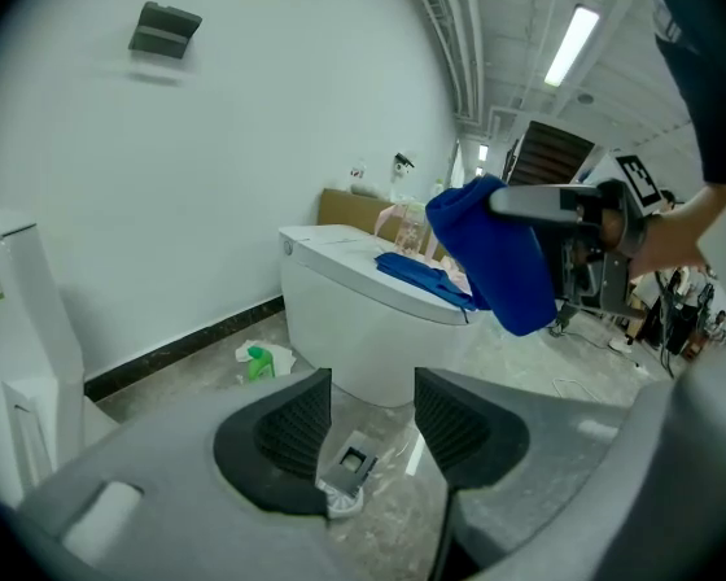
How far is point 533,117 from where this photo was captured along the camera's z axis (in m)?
1.714

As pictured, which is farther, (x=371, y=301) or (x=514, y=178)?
(x=514, y=178)

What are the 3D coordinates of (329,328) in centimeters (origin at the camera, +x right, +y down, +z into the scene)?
(-10.1, 11.7, 59.7)

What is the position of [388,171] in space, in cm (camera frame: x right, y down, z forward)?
(20.1, -98.8, 145.0)

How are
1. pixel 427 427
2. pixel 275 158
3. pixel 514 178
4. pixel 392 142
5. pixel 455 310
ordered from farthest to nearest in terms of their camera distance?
1. pixel 514 178
2. pixel 392 142
3. pixel 275 158
4. pixel 455 310
5. pixel 427 427

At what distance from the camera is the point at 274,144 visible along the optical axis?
62.1 cm

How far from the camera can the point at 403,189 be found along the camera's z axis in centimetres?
186.7

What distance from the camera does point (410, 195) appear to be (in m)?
2.083

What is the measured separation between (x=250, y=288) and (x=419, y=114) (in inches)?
85.06

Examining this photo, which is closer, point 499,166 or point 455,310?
point 455,310

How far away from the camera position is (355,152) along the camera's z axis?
103.3 cm

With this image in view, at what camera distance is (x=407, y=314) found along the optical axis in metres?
0.432

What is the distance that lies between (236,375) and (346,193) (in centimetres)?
91.0

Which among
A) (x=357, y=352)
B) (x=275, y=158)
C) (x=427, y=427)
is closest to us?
(x=427, y=427)

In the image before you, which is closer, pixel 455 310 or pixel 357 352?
pixel 455 310

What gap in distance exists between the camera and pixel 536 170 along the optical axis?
2720 mm

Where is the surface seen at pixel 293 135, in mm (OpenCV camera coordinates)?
(-307, -648, 667)

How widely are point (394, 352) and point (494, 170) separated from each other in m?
5.382

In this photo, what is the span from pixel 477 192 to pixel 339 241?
532 mm

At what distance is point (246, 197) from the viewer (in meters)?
0.645

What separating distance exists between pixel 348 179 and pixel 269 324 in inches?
36.82

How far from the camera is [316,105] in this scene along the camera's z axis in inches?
26.25

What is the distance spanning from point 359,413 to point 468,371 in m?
0.563
